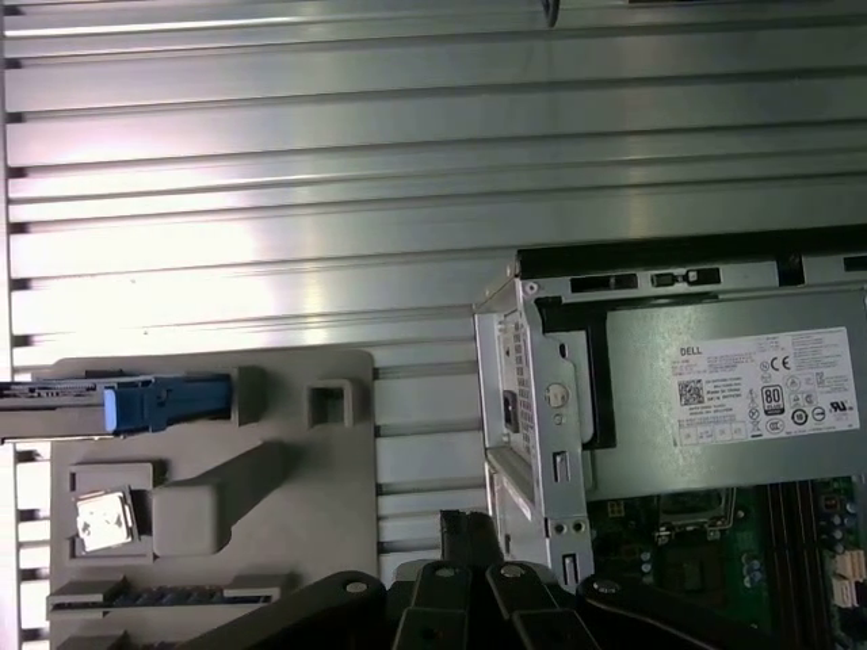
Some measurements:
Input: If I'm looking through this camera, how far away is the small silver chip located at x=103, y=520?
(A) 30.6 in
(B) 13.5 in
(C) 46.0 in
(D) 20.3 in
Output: B
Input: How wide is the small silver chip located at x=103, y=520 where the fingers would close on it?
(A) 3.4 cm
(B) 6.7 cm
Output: A
